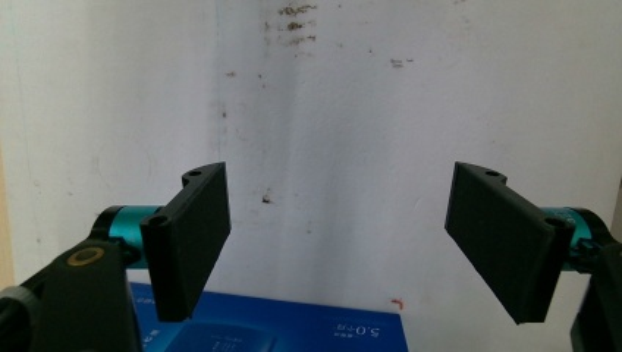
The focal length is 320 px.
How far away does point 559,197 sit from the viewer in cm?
23.1

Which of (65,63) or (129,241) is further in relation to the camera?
(65,63)

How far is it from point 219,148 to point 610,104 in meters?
0.29

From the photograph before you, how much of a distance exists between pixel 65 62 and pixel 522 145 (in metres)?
0.37

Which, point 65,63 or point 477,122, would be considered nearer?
point 477,122

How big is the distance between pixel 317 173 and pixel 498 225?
0.570 feet

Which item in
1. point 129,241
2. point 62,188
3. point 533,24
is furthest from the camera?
point 62,188

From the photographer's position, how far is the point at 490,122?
229 millimetres

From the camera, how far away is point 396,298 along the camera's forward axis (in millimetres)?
255

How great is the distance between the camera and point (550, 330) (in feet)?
0.80

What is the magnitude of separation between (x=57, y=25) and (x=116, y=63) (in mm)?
59

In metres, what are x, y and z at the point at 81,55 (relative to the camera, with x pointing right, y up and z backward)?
(-0.189, 0.100, -0.261)

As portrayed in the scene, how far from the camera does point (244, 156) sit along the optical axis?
255 mm

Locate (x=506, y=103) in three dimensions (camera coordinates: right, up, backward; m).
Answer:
(0.142, 0.051, -0.226)

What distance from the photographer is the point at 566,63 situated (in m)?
0.22

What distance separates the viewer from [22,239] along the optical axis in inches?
11.50

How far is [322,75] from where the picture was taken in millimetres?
239

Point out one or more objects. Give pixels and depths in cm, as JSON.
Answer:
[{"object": "blue box", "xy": [272, 330], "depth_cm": 23.4}]
